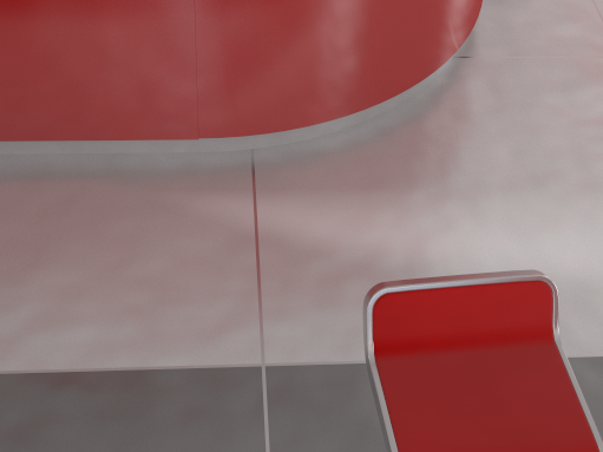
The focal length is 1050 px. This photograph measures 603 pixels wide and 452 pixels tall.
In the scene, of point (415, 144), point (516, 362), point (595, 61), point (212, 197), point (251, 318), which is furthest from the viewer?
point (595, 61)

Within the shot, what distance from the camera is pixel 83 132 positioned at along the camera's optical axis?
11.5 ft

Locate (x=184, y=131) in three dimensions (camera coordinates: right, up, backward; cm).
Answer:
(-39, 32, -352)

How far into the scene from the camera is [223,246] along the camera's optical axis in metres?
3.32

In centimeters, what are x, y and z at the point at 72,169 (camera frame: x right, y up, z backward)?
(-77, 19, -355)

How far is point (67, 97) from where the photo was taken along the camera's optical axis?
11.1ft

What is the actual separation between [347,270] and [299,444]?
2.15 ft

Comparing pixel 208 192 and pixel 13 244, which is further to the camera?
pixel 208 192

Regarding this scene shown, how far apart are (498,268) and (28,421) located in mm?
1485

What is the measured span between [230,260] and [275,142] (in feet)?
1.90

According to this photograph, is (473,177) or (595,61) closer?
(473,177)

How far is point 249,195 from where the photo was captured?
137 inches

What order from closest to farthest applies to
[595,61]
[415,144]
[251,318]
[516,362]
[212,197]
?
1. [516,362]
2. [251,318]
3. [212,197]
4. [415,144]
5. [595,61]

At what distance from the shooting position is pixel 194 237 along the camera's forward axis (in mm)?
3339

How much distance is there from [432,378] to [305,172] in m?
1.63

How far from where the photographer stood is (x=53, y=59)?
10.8 ft

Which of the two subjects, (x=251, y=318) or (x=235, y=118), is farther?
(x=235, y=118)

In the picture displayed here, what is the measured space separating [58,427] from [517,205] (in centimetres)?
166

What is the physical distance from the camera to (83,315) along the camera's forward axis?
3089 mm

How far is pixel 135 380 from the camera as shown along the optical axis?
2931 millimetres

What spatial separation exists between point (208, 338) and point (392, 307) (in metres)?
1.09

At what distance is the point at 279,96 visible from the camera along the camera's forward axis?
11.4 ft

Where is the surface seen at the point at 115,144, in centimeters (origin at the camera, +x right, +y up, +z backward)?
(-64, 28, -359)
